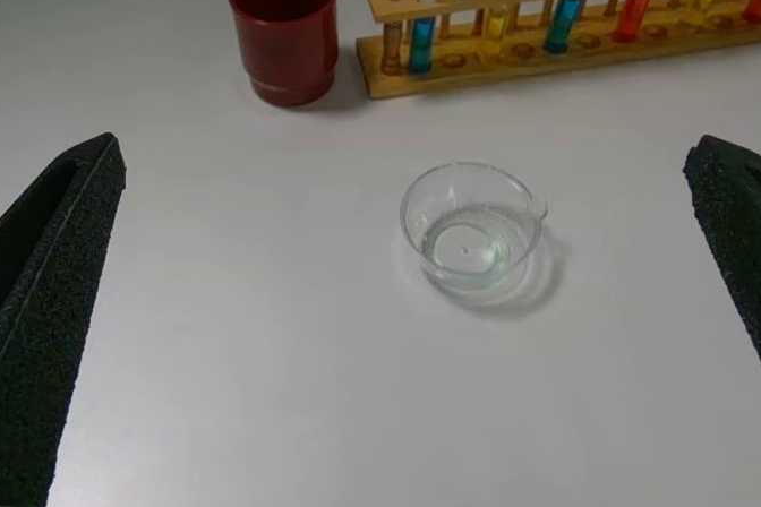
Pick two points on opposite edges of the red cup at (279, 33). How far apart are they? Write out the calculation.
Real span ≈ 7.2 cm
Edges: (239, 42), (334, 21)
Apparent span = √((334 − 239)² + (42 − 21)²) = 97 px
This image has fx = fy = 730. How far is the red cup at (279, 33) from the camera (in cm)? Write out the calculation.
Distance = focal length × real span ÷ apparent span = 730 × 7.2 ÷ 97 = 54.2 cm
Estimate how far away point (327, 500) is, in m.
0.393
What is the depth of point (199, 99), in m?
0.589
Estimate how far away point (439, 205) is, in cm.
51.5
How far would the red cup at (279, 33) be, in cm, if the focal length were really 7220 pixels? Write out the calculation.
Distance = focal length × real span ÷ apparent span = 7220 × 7.2 ÷ 97 = 535.9 cm
